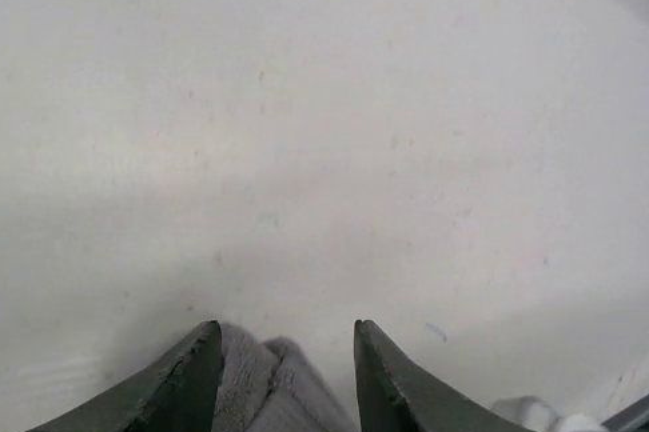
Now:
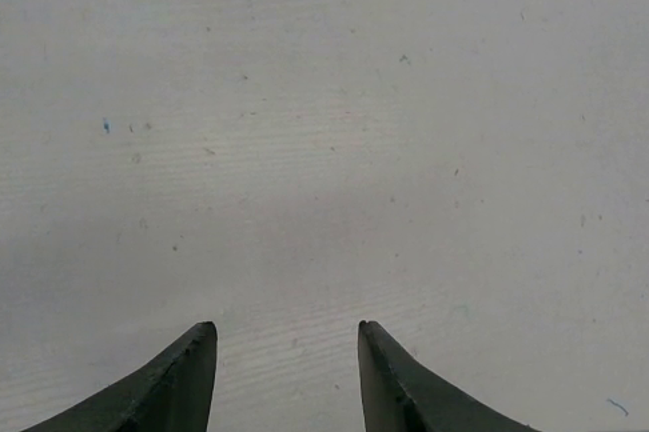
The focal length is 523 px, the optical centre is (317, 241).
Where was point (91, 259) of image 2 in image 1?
out of view
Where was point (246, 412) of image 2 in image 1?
[10, 315]
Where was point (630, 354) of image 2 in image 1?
[446, 279]
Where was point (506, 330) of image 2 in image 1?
[320, 244]
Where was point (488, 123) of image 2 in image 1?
[295, 31]
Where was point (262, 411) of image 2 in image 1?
[31, 314]
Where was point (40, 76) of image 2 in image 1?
out of view
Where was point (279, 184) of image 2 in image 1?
[55, 57]
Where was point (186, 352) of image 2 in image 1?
on the gripper
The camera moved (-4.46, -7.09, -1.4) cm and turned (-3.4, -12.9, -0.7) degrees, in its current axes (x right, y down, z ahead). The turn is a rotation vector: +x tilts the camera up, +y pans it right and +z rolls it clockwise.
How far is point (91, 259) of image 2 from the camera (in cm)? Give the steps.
Match in image 1: out of view, so can't triangulate
Depth by eye: about 23.6 cm
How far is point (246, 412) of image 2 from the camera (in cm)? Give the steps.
Match in image 1: (10, 315)
Lens distortion: small
With the camera's turn undone = (10, 315) rotated by (3.4, 12.9, 0.7) degrees = (153, 275)
Disparity in y = 275 - 412 = -137 px
Pixels from centre = 275 - 241 = 34 px
Depth = (focal length * move down - pixels from centre * move ahead) / disparity = (523 * (-7.09) - 34 * (-1.4)) / (-137) = (-3708.07 - (-47.6)) / (-137) = -3660.47 / (-137) = 26.7 cm
